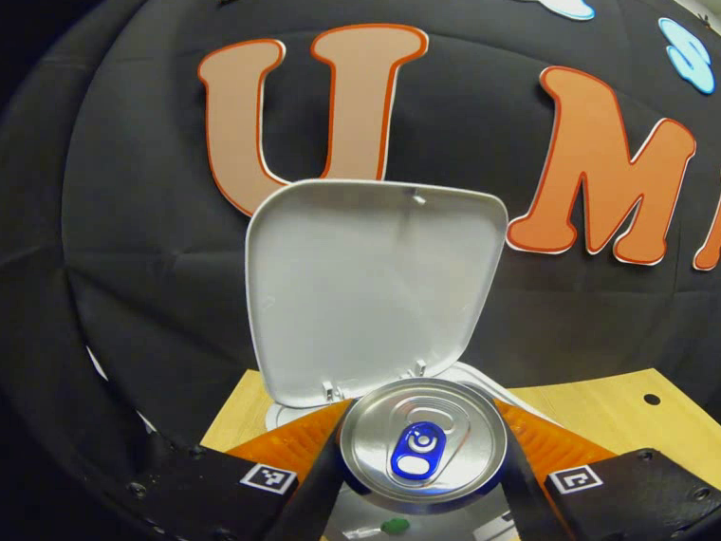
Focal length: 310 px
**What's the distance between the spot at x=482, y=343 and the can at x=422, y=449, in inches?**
It comes to 18.3in.

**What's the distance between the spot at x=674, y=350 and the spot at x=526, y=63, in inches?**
It comes to 38.9in.

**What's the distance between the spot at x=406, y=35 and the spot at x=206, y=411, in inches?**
It comes to 37.2in.

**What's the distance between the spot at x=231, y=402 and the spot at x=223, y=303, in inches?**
It comes to 10.5in.

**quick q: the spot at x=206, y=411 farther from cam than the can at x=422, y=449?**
Yes.

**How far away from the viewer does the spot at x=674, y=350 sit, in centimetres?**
51.7cm.

